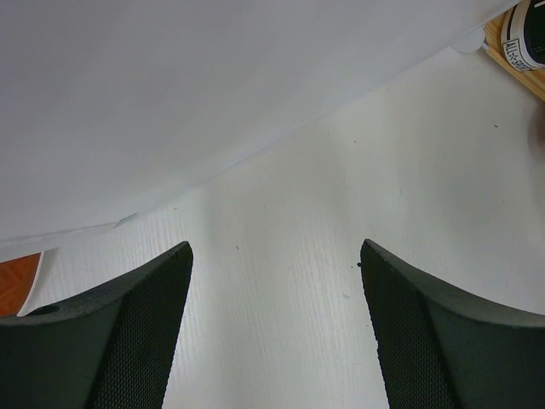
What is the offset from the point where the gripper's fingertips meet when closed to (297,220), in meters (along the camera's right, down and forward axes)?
(0.022, -0.004, 0.180)

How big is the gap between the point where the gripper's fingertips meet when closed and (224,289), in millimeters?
183

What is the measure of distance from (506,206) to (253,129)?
29.7cm

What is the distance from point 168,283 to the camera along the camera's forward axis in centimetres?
11.7

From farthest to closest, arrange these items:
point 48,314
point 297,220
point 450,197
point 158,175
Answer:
point 450,197 > point 297,220 > point 158,175 > point 48,314

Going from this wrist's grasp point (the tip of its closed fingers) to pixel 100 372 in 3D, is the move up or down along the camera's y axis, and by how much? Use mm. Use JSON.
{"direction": "down", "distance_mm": 19}

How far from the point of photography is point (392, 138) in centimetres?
34.9

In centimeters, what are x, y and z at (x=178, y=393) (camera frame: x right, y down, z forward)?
(-9.2, 17.4, 30.7)

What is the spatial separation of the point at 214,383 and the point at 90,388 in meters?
0.273

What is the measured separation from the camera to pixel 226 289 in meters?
0.316

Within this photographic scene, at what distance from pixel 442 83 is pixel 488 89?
5.8 cm

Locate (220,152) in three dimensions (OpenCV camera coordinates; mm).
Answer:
(-53, -51, 317)

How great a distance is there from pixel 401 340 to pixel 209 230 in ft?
0.781

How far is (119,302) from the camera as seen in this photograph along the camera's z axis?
0.273ft

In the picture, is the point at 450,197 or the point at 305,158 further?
the point at 450,197

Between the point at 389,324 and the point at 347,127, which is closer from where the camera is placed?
the point at 389,324

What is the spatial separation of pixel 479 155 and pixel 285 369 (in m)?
0.309

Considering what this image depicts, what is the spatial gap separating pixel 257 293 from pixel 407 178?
0.196m

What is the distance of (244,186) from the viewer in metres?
0.320

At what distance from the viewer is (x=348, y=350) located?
337 mm

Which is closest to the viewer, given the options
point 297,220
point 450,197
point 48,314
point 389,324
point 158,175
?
point 48,314

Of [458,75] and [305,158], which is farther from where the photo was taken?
[458,75]

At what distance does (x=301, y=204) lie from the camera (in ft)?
1.083

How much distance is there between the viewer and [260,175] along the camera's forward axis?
323 mm

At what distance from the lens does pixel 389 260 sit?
0.116m

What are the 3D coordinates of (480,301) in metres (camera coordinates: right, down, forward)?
(0.051, 0.024, 0.082)

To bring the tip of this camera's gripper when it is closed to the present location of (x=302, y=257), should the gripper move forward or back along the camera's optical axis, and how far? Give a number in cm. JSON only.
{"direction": "forward", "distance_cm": 18.1}
